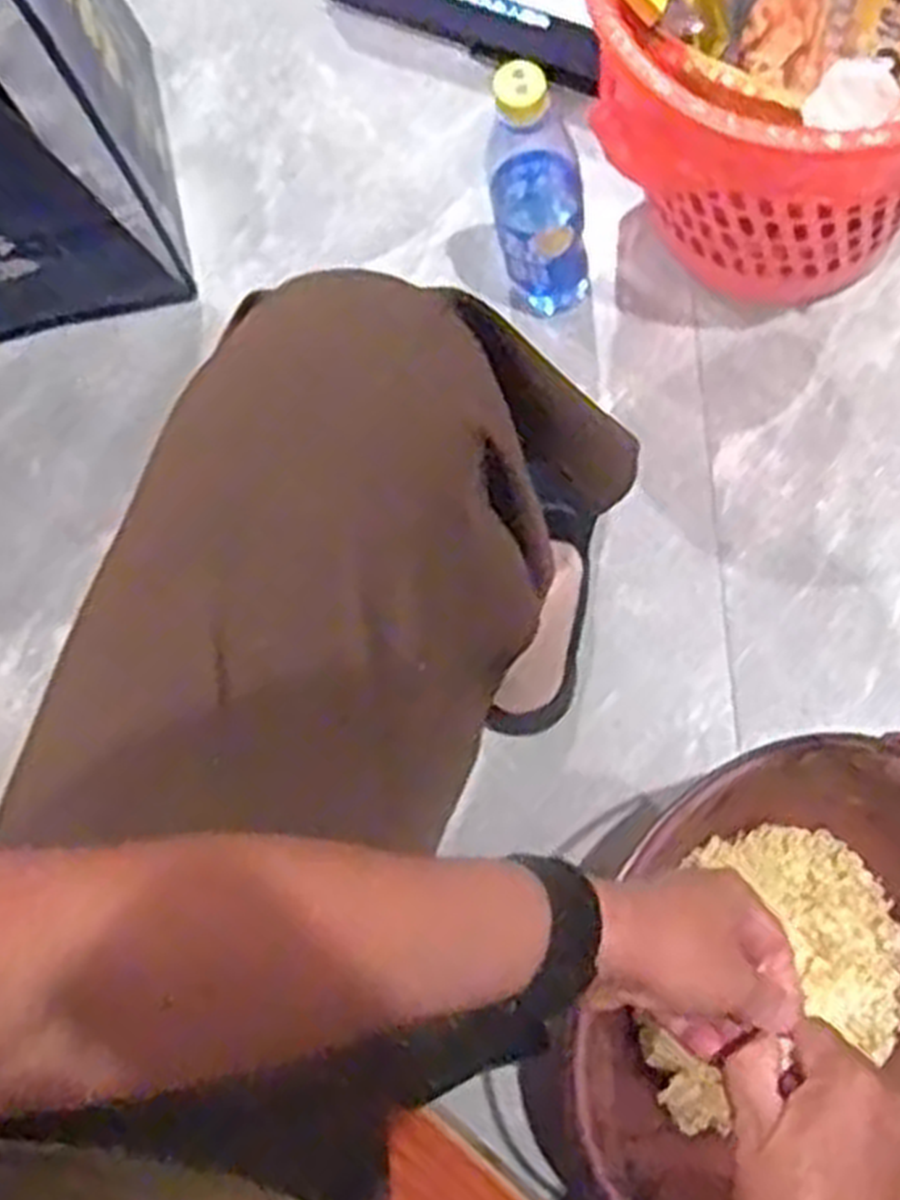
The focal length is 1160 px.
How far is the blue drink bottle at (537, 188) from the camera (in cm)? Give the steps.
Edges: (516, 59), (552, 317)
True size ≈ 17.7 cm
Apparent size = √((552 - 516)² + (317 - 59)²) = 260 px
Distance from the camera = focal length × true size / apparent size = 1160 × 17.7 / 260 = 79.0 cm
